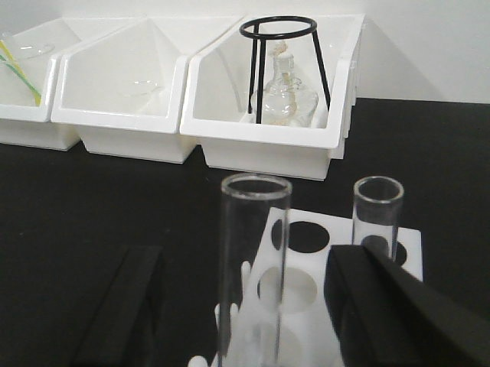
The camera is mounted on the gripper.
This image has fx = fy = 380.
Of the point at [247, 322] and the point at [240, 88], the point at [240, 88] is lower.
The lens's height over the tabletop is 226 mm.
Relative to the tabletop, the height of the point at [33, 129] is 30 mm.
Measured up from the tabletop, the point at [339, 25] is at 100 mm.
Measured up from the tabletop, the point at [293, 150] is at 38 mm.
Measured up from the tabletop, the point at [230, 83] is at 61 mm.
